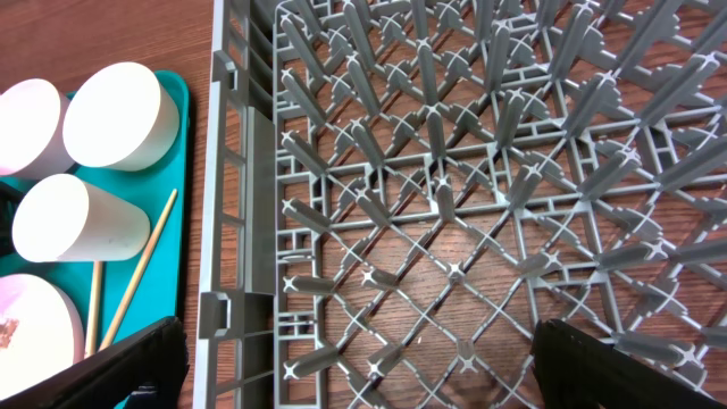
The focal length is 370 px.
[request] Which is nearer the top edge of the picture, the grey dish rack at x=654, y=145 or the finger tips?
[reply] The grey dish rack at x=654, y=145 is closer to the top edge than the finger tips.
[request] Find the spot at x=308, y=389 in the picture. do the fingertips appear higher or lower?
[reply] The fingertips are higher in the picture.
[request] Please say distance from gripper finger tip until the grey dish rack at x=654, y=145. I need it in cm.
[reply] Looks like 29.8 centimetres.
